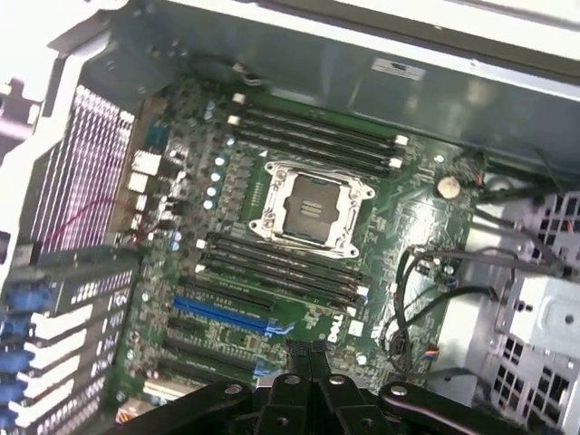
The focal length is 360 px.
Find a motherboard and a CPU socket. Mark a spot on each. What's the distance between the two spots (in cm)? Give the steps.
Motherboard: pixel (293, 212), depth: about 32.7 cm
CPU socket: pixel (313, 203), depth: about 32.6 cm
Offset in the image plane: about 2.0 cm
Depth offset = 32.7 - 32.6 = 0.1 cm
Total distance = sqrt(offset in the image plane^2 + depth offset^2) = sqrt(2.0^2 + 0.1^2) = 2.0 cm
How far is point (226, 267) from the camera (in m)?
0.332
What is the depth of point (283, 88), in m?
0.310
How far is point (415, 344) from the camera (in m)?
0.323
